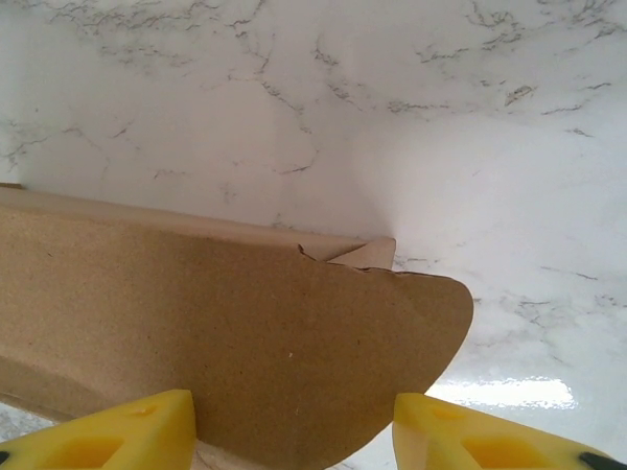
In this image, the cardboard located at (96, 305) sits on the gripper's left.
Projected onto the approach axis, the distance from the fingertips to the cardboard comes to 2.6 cm.
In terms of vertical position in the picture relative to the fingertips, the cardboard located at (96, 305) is further up.
